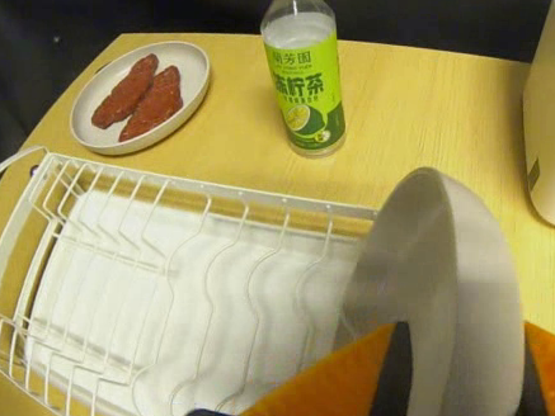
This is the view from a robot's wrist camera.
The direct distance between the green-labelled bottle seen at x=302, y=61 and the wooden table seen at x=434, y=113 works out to 180 mm.
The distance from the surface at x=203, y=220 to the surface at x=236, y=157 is 86 mm.
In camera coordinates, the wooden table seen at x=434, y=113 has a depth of 399 mm.
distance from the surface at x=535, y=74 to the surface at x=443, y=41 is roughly 212 mm
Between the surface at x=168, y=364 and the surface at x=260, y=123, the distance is 284 mm.
